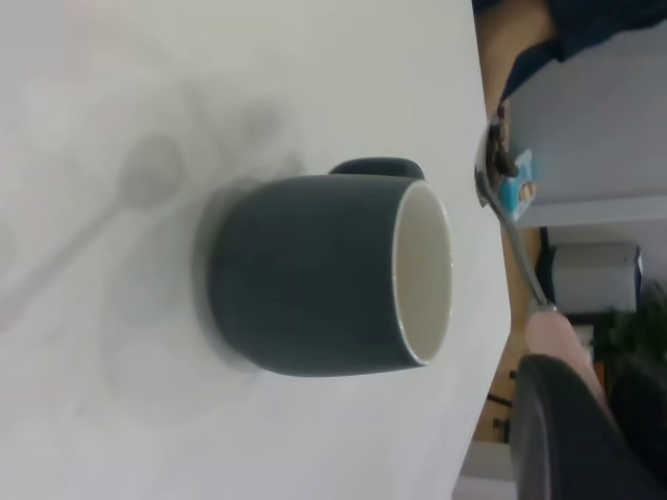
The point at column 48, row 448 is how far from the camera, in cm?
The point at column 48, row 448 sits 20.8 cm from the camera.

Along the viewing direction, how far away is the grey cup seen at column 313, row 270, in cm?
The grey cup seen at column 313, row 270 sits 24.9 cm from the camera.

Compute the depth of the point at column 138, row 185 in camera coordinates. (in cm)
The camera sees the point at column 138, row 185 at a depth of 24.8 cm.

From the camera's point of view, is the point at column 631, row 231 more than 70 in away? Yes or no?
Yes.

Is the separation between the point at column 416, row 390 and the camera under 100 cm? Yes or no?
Yes.

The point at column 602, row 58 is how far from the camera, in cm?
The point at column 602, row 58 lies at roughly 130.1 cm from the camera.

